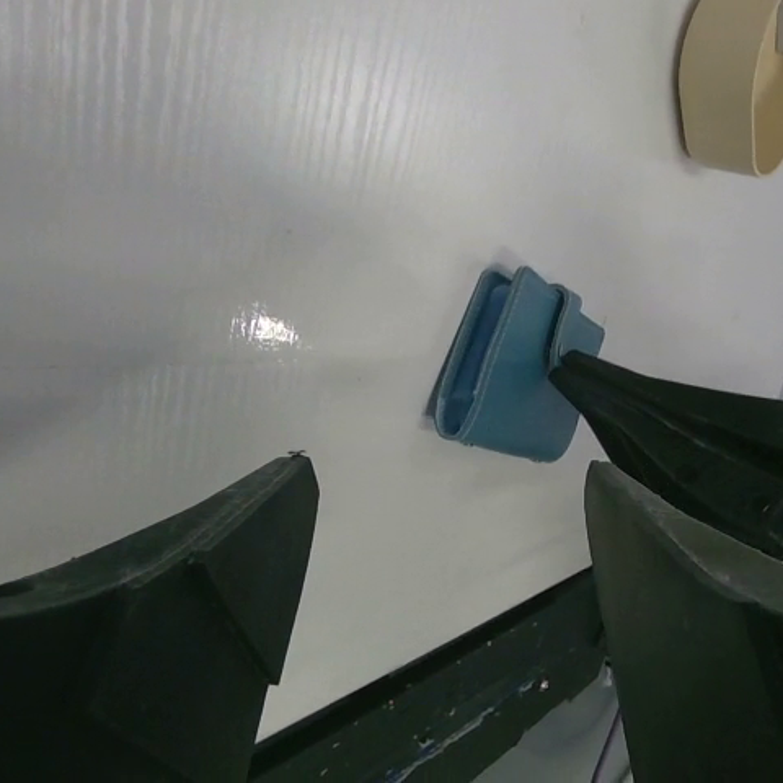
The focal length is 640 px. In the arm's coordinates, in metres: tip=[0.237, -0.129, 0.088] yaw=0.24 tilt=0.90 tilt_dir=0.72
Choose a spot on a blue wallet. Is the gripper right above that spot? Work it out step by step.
Blue wallet: at (498, 403)
Going straight down, the gripper lands at: (257, 360)
Offset right in the picture ~ 0.095 m
Offset up in the picture ~ -0.049 m
Picture right, in the arm's axes = (cos(yaw), sin(yaw)) = (cos(0.24), sin(0.24)) = (0.971, 0.238)
Picture up, in the arm's axes = (-sin(yaw), cos(yaw)) = (-0.238, 0.971)
Move = offset right * picture right + offset up * picture up = 0.095 * (0.971, 0.238) + (-0.049) * (-0.238, 0.971) = (0.104, -0.025) m
Target = tip + move = (0.237, -0.129) + (0.104, -0.025) = (0.341, -0.154) m
Length of the move = sqrt(0.104**2 + (-0.025)**2) = 0.107 m
Lined up (within 0.02 m)? 0.107 >= 0.02, so no
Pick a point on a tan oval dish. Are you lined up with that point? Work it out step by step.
Tan oval dish: at (751, 97)
Going straight down, the gripper lands at: (257, 360)
Offset right in the picture ~ 0.250 m
Offset up in the picture ~ 0.062 m
Picture right, in the arm's axes = (cos(yaw), sin(yaw)) = (cos(0.24), sin(0.24)) = (0.971, 0.238)
Picture up, in the arm's axes = (-sin(yaw), cos(yaw)) = (-0.238, 0.971)
Move = offset right * picture right + offset up * picture up = 0.250 * (0.971, 0.238) + 0.062 * (-0.238, 0.971) = (0.228, 0.120) m
Target = tip + move = (0.237, -0.129) + (0.228, 0.120) = (0.465, -0.009) m
Length of the move = sqrt(0.228**2 + 0.120**2) = 0.258 m
Lined up (within 0.02 m)? 0.258 >= 0.02, so no
